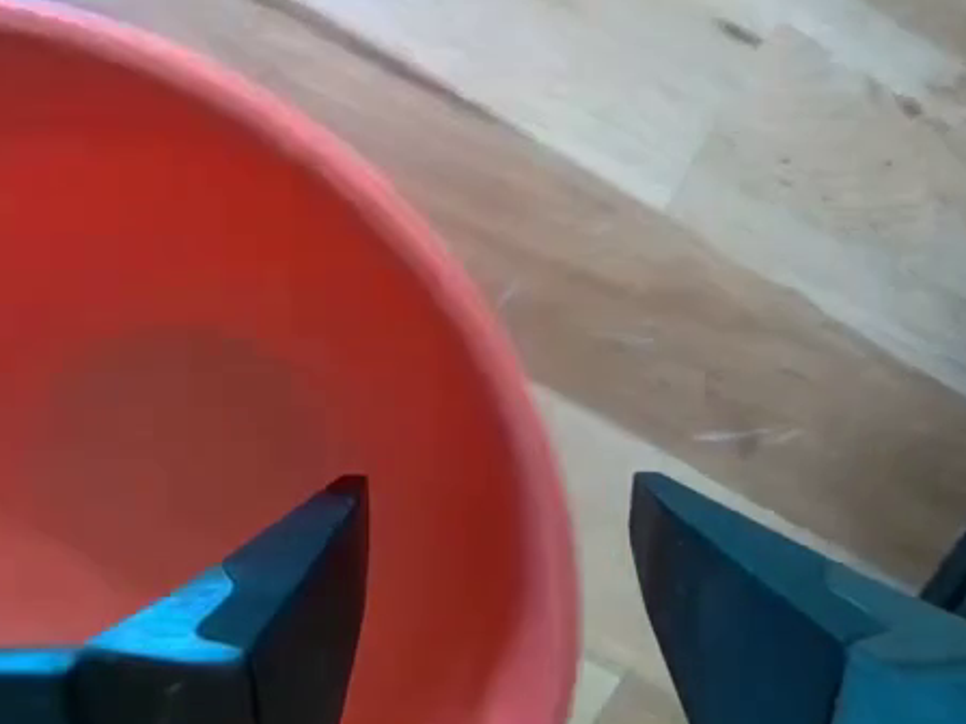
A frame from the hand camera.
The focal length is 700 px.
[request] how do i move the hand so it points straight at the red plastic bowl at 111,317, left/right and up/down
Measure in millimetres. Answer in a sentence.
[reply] The move is 77 mm to the left and 19 mm up.
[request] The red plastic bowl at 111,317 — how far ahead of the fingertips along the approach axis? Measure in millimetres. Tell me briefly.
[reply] 40 mm.
